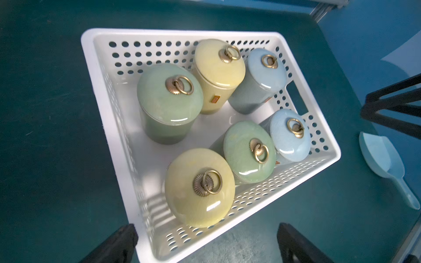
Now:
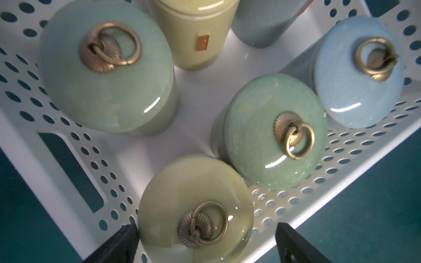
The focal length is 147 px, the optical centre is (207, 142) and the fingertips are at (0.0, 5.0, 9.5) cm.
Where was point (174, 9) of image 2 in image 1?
[207, 79]
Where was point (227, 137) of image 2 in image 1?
[225, 143]
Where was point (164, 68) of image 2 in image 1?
[199, 102]
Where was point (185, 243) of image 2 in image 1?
[197, 191]
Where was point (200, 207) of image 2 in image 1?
[208, 172]
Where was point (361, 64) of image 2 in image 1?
[289, 128]
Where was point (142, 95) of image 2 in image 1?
[185, 110]
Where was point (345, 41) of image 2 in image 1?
[282, 116]
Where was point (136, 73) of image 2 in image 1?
[188, 99]
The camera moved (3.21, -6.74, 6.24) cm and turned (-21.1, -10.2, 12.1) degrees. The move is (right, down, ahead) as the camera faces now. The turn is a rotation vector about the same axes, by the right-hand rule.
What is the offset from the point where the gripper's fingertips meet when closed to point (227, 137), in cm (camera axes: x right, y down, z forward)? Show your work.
Match in image 1: (225, 143)
Lens distortion: small
With the camera's turn undone = (225, 143) rotated by (21.1, 10.2, -12.1) degrees = (249, 78)
Disparity in y = 78 − 137 = -59 px
Pixels from centre = 78 − 142 = -64 px
Depth = (focal length × move down − pixels from centre × move ahead) ÷ disparity = (147 × (-6.74) − (-64) × 6.24) ÷ (-59) = (-990.78 − (-399.36)) ÷ (-59) = -591.42 ÷ (-59) = 10.0 cm
Right of the camera = (x − centre x) × depth ÷ focal length = (227 − 207) × 10.0 ÷ 147 = 1.4 cm
Down from the camera = (y − centre y) × depth ÷ focal length = (137 − 142) × 10.0 ÷ 147 = -0.3 cm
Offset = (right, down, depth) − fingertips = (1.4, -0.3, 10.0) − (0.0, 5.0, 9.5) = (1.4, -5.3, 0.5) cm
Between the fingers? no
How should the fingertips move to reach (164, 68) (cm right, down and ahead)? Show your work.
Match in image 1: (199, 102)
Lens distortion: small
With the camera's turn undone = (199, 102) rotated by (21.1, 10.2, -12.1) degrees = (210, 34)
Disparity in x = 210 − 164 = 46 px
Pixels from centre = 210 − 207 = 3 px
Depth = (focal length × move right − pixels from centre × move ahead) ÷ disparity = (147 × 3.21 − 3 × 6.24) ÷ 46 = (471.87 − 18.72) ÷ 46 = 453.15 ÷ 46 = 9.9 cm
Right of the camera ≈ -2.9 cm
Down from the camera ≈ -4.7 cm
Offset = (right, down, depth) − fingertips = (-2.9, -4.7, 9.9) − (0.0, 5.0, 9.5) = (-2.9, -9.7, 0.4) cm
Between the fingers? no
